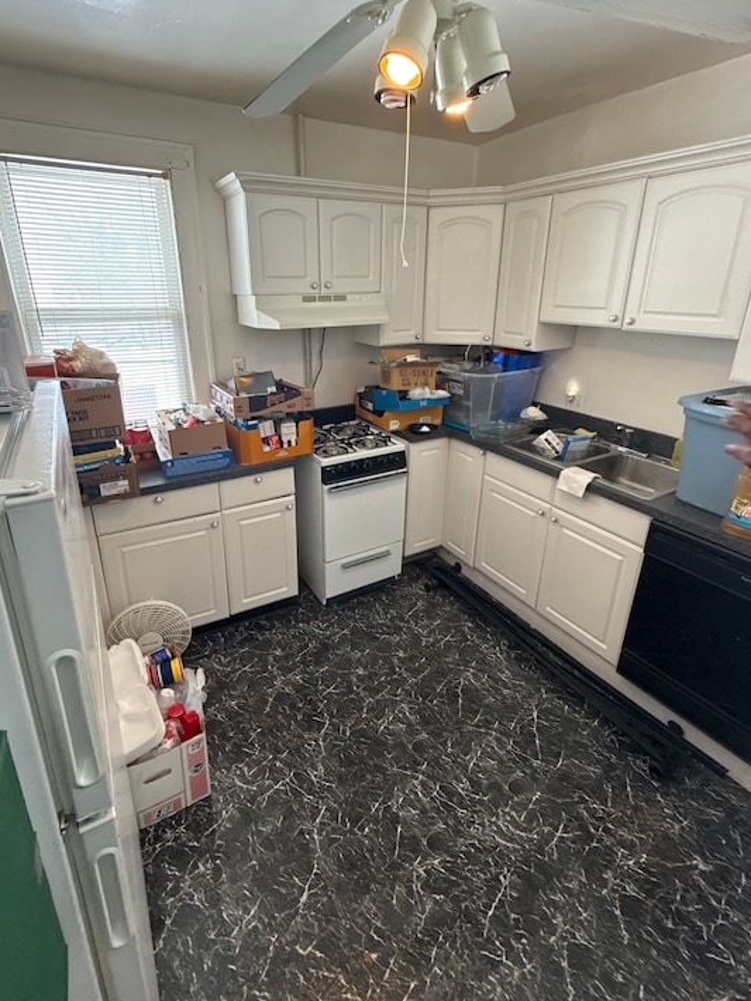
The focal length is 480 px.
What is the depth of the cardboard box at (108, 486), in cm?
194.3
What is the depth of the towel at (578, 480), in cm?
206.4
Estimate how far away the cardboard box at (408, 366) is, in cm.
271.3
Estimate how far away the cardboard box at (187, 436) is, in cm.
217.4
